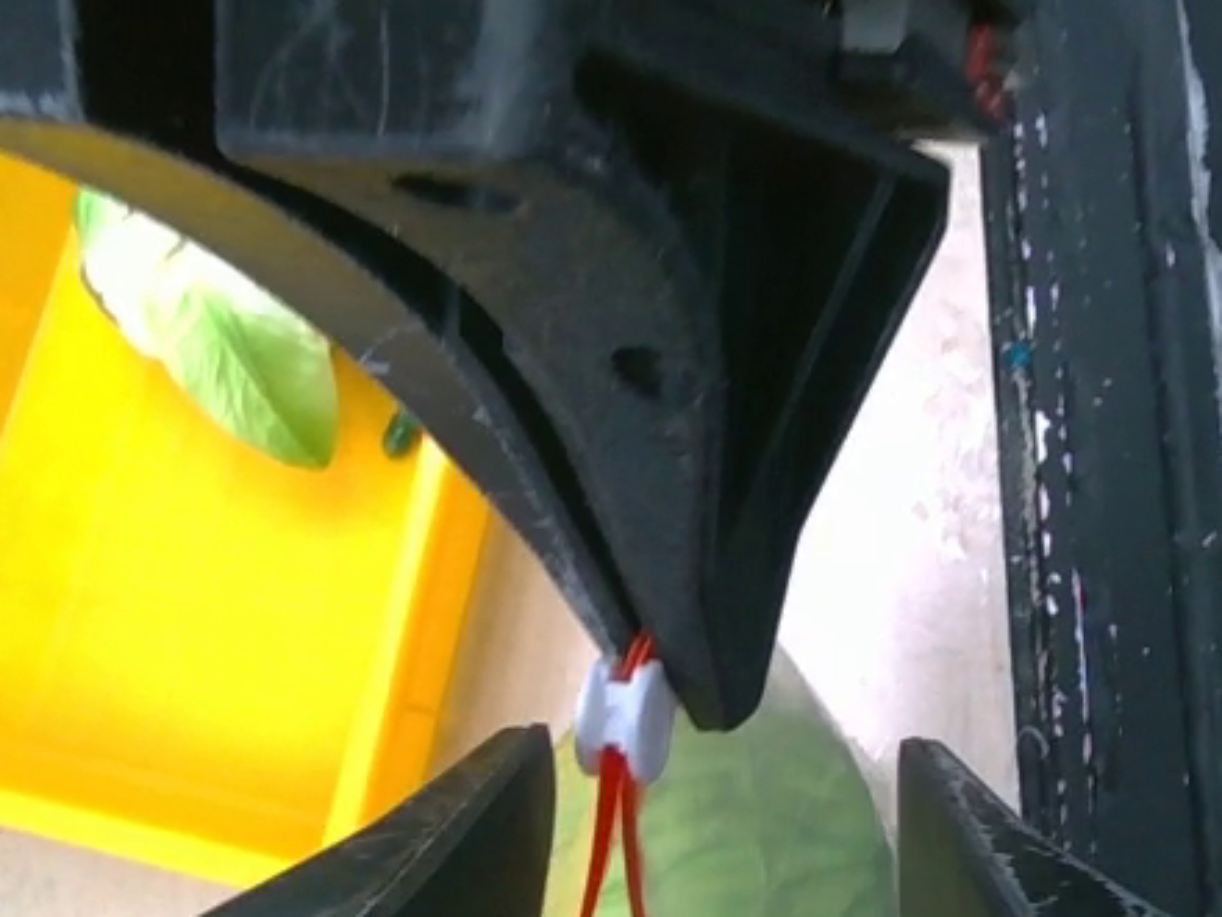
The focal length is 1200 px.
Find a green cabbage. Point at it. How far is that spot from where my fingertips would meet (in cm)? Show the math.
Where the fingertips would meet: at (722, 762), depth ≈ 14.8 cm
Green cabbage: at (206, 323), depth ≈ 38.2 cm
Ahead = object depth - fingertip depth = 38.2 - 14.8 = 23.4 cm
Right of the fingertips ≈ -17.7 cm
Down from the fingertips ≈ -10.1 cm
Straight-line distance = √(ahead² + right² + down²) = √(23.4² + (-17.7)² + (-10.1)²) = 31.0 cm
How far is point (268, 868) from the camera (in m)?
0.358
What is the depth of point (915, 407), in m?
0.419
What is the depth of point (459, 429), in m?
0.122
